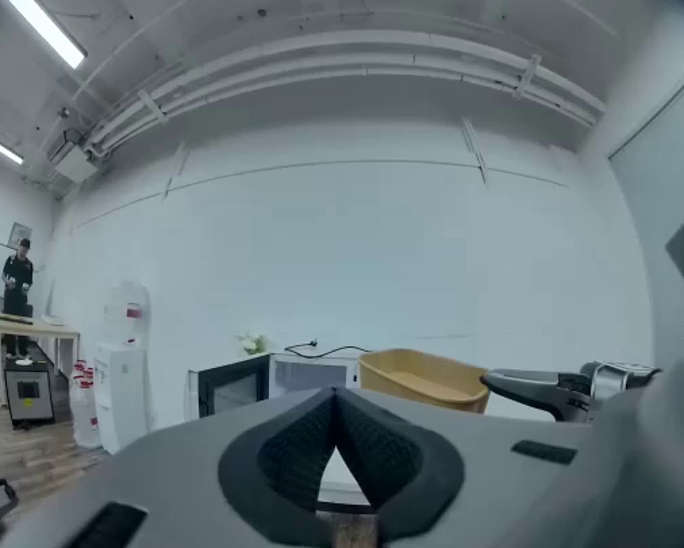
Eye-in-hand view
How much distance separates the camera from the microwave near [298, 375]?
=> 0.80 m
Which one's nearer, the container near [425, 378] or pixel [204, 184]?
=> The container near [425, 378]
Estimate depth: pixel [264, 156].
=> 1.54 m
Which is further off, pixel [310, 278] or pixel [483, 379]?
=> Pixel [310, 278]
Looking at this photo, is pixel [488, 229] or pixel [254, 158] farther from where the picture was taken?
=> Pixel [254, 158]
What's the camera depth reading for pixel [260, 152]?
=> 1.56 m
